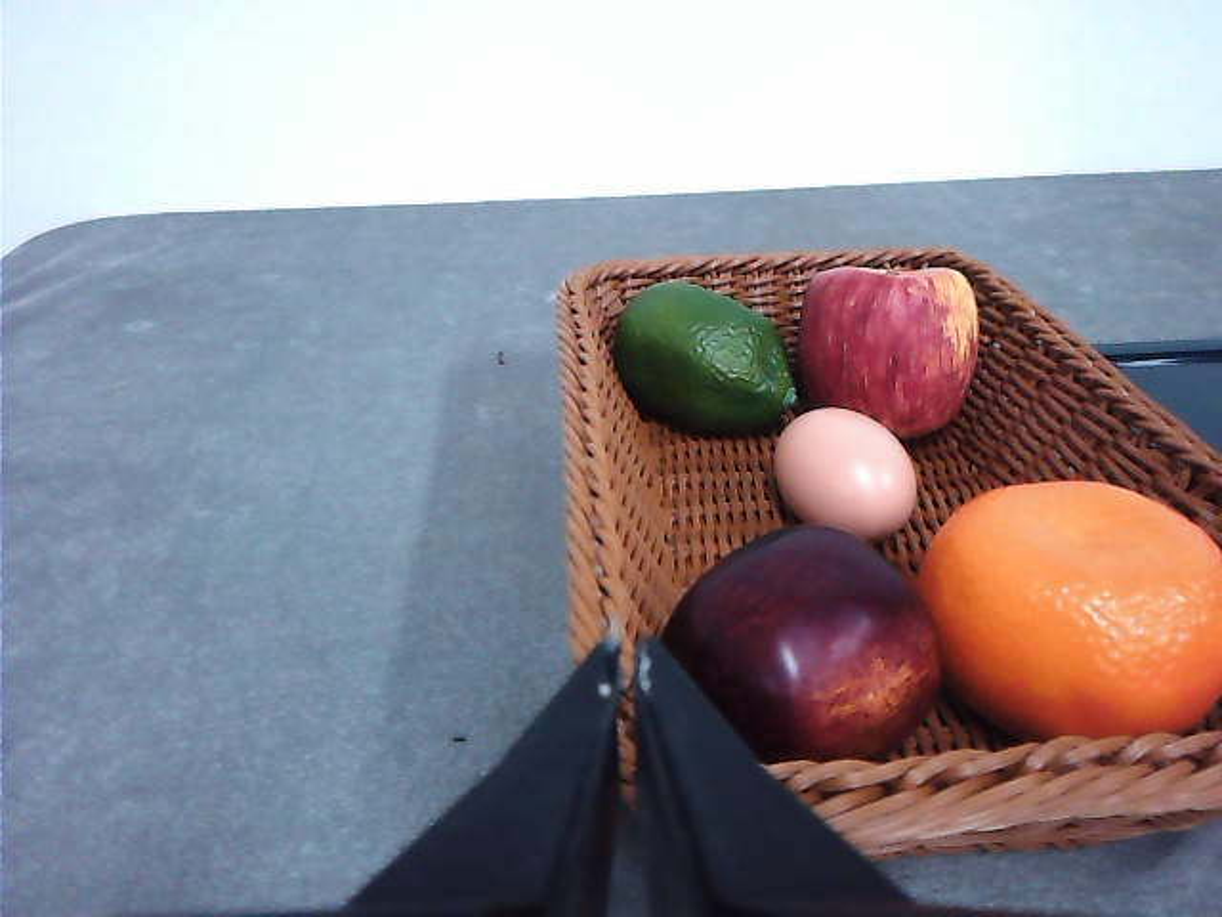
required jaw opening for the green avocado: 58 millimeters.
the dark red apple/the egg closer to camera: The dark red apple.
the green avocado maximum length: 82 millimeters.
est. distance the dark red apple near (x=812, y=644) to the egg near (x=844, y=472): 104 millimeters.
